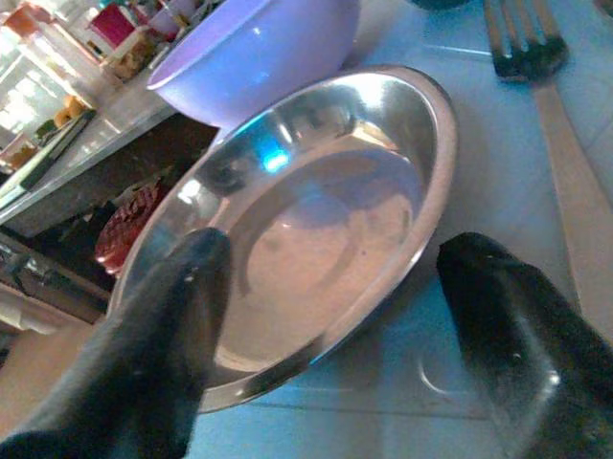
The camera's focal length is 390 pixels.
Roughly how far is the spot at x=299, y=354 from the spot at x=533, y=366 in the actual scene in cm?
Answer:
Roughly 4.3 centimetres in a straight line.
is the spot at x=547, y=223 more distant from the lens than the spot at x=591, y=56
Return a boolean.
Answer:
False
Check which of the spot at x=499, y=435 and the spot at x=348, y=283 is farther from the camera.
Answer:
The spot at x=348, y=283, I'd say.
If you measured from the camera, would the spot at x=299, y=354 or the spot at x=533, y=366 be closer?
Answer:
That's the spot at x=533, y=366.
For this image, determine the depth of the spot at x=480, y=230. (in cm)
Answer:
That's 10.4 centimetres.
